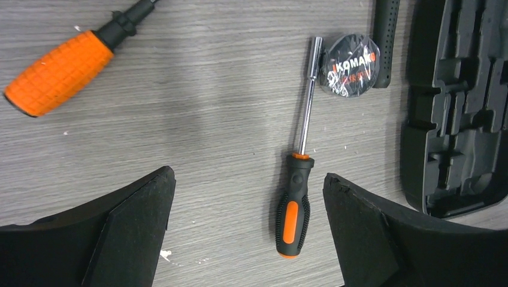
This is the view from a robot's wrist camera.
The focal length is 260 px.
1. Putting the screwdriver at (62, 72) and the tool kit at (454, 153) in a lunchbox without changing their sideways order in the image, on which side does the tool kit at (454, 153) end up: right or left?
Right.
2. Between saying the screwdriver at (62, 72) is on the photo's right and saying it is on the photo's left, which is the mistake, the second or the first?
The first.
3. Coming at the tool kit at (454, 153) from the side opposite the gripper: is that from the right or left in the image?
Right.
